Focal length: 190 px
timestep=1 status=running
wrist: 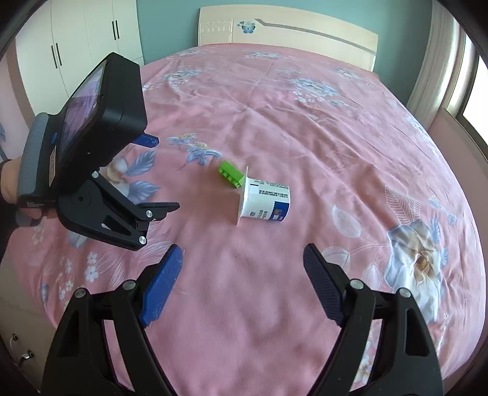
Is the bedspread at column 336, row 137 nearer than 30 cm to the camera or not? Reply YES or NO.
NO
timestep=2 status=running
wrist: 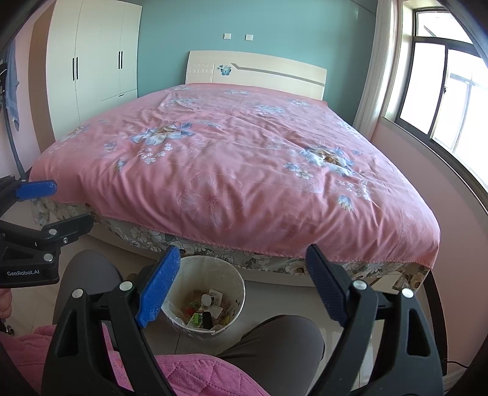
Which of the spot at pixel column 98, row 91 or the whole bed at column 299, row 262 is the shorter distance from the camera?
the whole bed at column 299, row 262
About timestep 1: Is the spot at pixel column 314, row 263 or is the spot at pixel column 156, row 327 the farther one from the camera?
the spot at pixel column 156, row 327
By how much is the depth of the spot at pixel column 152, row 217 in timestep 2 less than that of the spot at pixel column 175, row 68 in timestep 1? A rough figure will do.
39 cm
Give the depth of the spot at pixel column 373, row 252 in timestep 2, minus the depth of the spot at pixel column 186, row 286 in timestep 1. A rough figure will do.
23 cm
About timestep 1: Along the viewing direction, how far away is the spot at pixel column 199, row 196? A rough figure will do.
approximately 28 cm
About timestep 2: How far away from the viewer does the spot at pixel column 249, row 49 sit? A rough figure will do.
approximately 179 cm
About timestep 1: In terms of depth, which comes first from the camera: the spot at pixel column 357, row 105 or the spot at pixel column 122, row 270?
the spot at pixel column 122, row 270
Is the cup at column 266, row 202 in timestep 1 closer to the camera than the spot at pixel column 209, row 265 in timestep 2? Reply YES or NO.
YES
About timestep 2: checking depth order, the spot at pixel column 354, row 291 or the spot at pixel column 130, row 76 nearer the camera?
the spot at pixel column 354, row 291
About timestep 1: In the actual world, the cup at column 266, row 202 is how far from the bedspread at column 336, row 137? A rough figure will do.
approximately 29 cm
